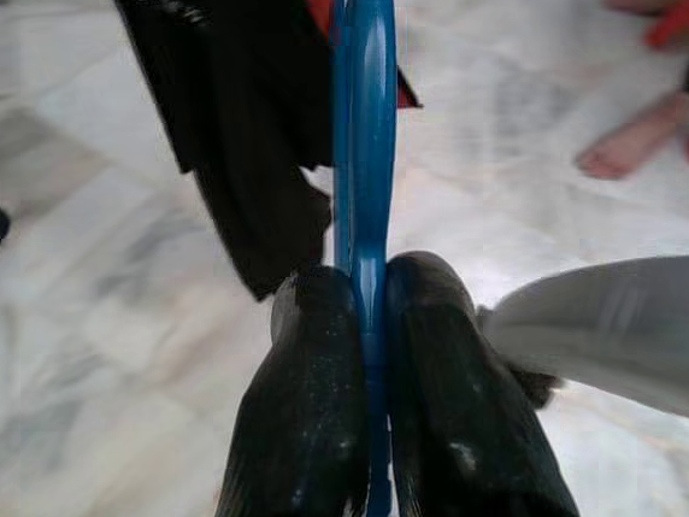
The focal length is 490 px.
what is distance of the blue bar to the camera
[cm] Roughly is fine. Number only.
9
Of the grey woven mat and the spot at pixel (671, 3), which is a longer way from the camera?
Not visible
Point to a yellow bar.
Not in this picture
